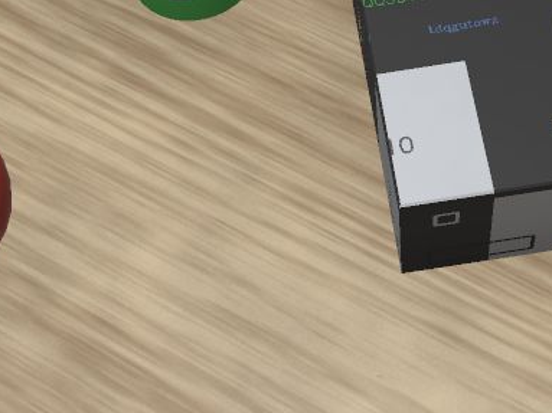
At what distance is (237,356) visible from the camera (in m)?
0.482

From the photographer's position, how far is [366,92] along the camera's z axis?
529 millimetres

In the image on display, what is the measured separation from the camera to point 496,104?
0.455m

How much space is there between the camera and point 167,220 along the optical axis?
51.2cm
